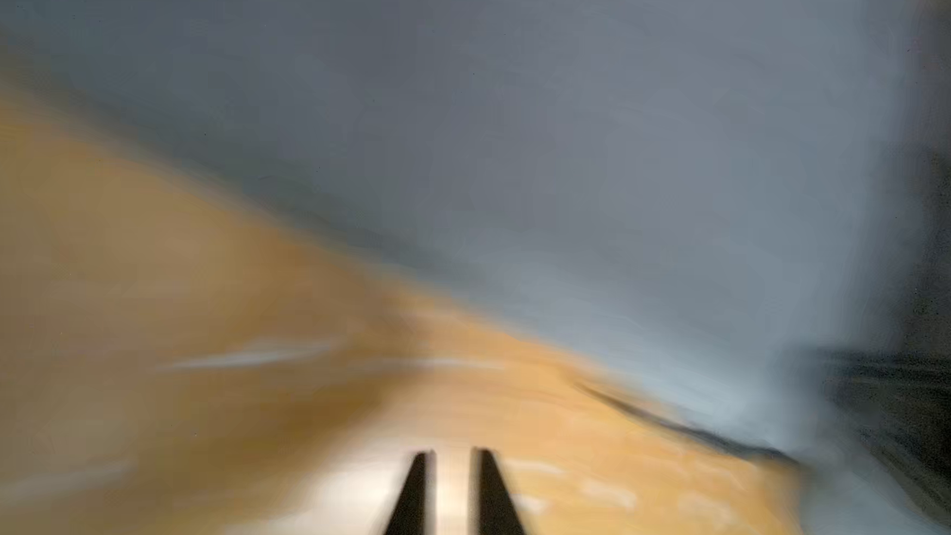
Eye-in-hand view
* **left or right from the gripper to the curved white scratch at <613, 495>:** right
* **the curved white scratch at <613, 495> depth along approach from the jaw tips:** 0.033 m
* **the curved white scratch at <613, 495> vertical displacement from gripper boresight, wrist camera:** down by 0.068 m
